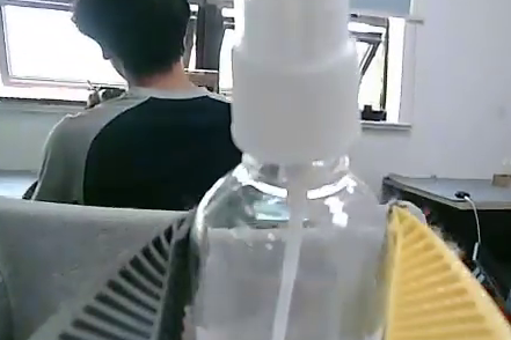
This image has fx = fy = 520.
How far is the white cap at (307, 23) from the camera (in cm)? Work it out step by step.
Actual size ≈ 2.0 cm
Opposite edges: (235, 23), (348, 23)
Apparent size = 348 - 235 = 113 px
Distance = focal length * actual size / apparent size = 520 * 2.0 / 113 = 9.2 cm
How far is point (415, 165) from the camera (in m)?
2.965
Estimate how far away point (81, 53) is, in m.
2.470
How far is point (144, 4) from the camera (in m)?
1.015
